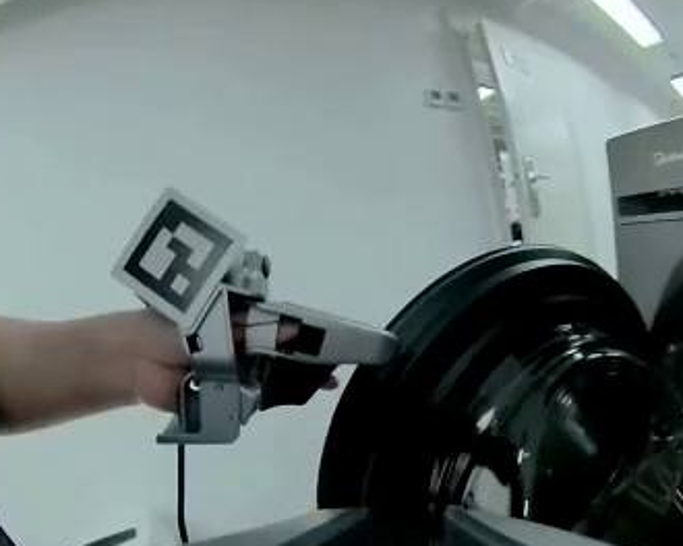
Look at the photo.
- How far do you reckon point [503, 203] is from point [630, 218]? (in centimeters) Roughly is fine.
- About 131 centimeters, straight-line.
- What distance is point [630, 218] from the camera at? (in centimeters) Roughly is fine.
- Around 34 centimeters.
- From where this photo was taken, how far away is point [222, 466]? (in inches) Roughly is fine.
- The depth is 38 inches.
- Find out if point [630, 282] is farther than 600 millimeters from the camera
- No
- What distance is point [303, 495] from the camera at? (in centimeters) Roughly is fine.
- Estimated at 105 centimeters.
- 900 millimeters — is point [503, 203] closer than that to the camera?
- No
